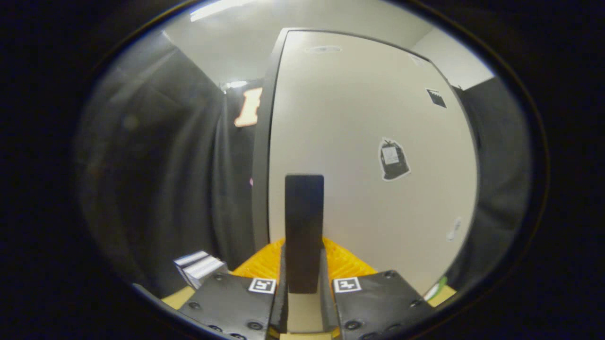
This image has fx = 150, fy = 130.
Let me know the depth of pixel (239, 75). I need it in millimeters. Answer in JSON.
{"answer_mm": 849}
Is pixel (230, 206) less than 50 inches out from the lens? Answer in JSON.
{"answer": true}
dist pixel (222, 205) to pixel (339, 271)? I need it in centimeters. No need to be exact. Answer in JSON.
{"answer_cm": 81}
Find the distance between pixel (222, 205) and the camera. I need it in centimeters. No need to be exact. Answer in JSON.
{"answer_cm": 73}
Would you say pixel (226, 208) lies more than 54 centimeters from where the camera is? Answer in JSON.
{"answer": true}
